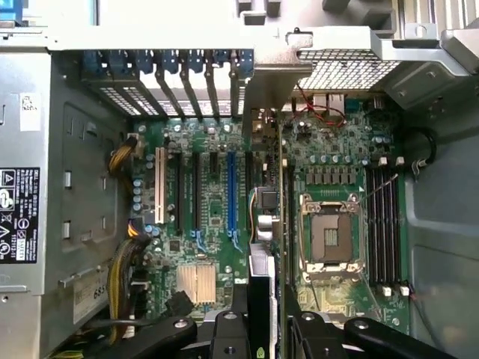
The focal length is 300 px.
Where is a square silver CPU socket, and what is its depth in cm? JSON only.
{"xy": [330, 238], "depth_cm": 34.4}
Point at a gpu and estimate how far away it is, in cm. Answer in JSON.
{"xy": [260, 296], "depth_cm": 12.4}
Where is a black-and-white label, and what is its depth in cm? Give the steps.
Pixel: (18, 213)
Edges: (20, 167), (20, 263)
Apparent size = 263 - 167 = 96 px
Actual size ≈ 6.4 cm
Depth = focal length * actual size / apparent size = 300 * 6.4 / 96 = 20.0 cm
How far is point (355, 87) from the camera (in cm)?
31.3
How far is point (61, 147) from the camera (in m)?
0.21
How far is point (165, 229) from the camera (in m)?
0.34
